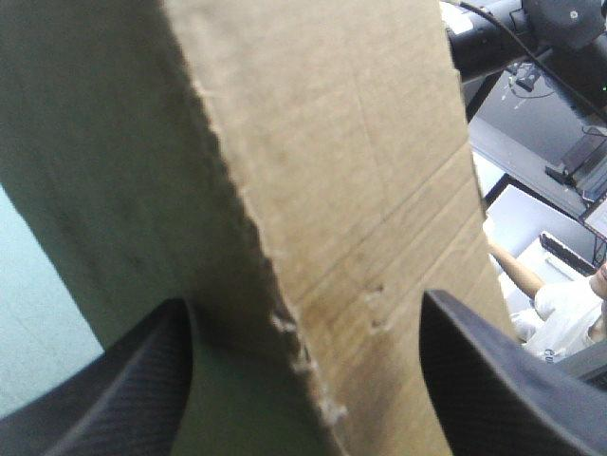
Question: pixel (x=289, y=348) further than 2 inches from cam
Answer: yes

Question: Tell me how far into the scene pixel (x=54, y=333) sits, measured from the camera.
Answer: about 16.7 inches

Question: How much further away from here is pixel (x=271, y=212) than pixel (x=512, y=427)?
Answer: about 1.0 inches

